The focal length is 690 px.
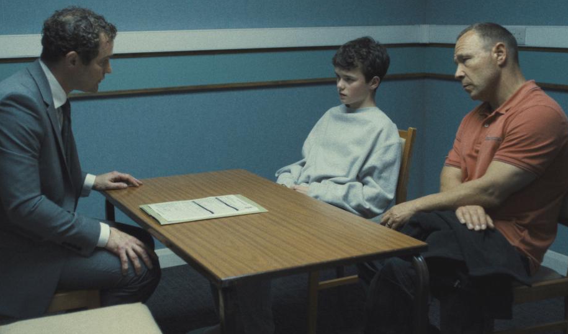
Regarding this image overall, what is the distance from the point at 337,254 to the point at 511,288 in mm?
673

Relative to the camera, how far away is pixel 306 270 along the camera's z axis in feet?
5.57

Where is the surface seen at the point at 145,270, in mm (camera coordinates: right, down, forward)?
(-445, 334, 2210)

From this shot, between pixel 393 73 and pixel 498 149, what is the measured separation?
1970mm

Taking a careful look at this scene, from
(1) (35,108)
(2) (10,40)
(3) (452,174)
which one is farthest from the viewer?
(2) (10,40)

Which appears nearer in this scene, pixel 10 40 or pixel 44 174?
pixel 44 174

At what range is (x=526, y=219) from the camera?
222 centimetres

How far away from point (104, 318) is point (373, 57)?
1.45 m

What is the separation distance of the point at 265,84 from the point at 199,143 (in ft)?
1.60

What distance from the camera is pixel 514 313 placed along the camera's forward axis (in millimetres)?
3115

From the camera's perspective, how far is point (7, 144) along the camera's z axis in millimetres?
1987

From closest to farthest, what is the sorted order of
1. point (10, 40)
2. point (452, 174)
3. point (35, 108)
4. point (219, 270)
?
point (219, 270) → point (35, 108) → point (452, 174) → point (10, 40)

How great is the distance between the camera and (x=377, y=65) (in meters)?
2.70

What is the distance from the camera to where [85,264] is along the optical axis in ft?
6.93

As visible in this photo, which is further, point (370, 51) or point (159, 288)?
point (159, 288)

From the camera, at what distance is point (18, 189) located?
199cm

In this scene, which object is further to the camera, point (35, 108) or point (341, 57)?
point (341, 57)

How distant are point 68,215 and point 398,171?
1.25 meters

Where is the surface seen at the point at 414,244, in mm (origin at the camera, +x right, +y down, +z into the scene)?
(351, 210, 1859)

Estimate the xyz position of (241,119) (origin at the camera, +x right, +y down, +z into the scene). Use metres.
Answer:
(-0.23, -0.26, 3.76)

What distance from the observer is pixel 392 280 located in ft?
7.07

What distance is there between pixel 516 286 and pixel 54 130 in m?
1.52

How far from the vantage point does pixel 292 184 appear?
2796mm
